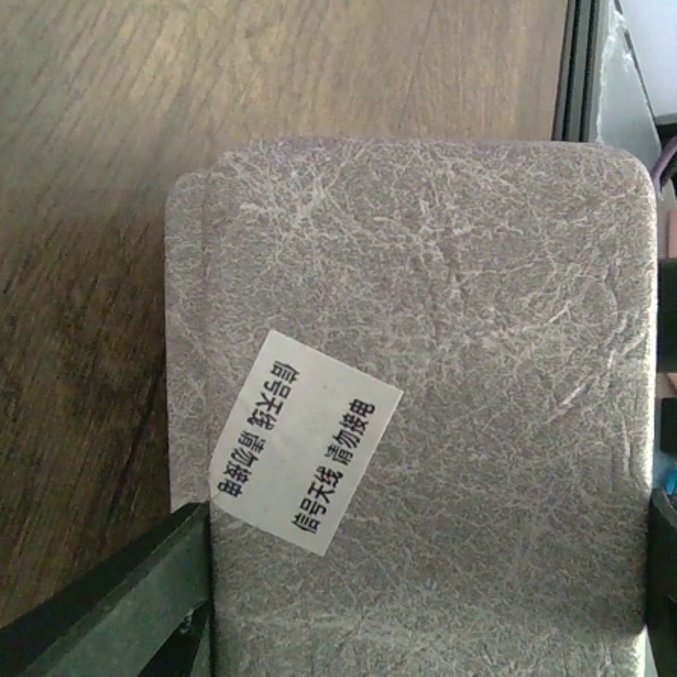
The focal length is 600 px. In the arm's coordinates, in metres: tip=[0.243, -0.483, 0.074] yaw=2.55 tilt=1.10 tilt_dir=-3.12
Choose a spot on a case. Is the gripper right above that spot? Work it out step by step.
Case: pixel (424, 328)
Spot straight below the gripper: (433, 534)
Error right in the image ≈ -0.013 m
Error up in the image ≈ 0.032 m
Image right, in the arm's axes = (cos(yaw), sin(yaw)) = (cos(2.55), sin(2.55)) = (-0.830, 0.558)
Image up, in the arm's axes = (-sin(yaw), cos(yaw)) = (-0.558, -0.830)
Move = error right × image right + error up × image up = -0.013 × (-0.830, 0.558) + 0.032 × (-0.558, -0.830) = (-0.007, -0.034) m
New position = tip + move = (0.243, -0.483) + (-0.007, -0.034) = (0.236, -0.517) m
Length of the move = √((-0.007)² + (-0.034)²) = 0.035 m
Lined up (within 0.02 m)? 0.035 ≥ 0.02, so no
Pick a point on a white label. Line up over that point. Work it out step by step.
White label: pixel (308, 462)
Spot straight below the gripper: (433, 534)
Error right in the image ≈ -0.020 m
Error up in the image ≈ 0.013 m
Image right, in the arm's axes = (cos(yaw), sin(yaw)) = (cos(2.55), sin(2.55)) = (-0.830, 0.558)
Image up, in the arm's axes = (-sin(yaw), cos(yaw)) = (-0.558, -0.830)
Move = error right × image right + error up × image up = -0.020 × (-0.830, 0.558) + 0.013 × (-0.558, -0.830) = (0.009, -0.022) m
New position = tip + move = (0.243, -0.483) + (0.009, -0.022) = (0.252, -0.505) m
Length of the move = √(0.009² + (-0.022)²) = 0.024 m
Lined up before moving (within 0.02 m)? 0.024 ≥ 0.02, so no
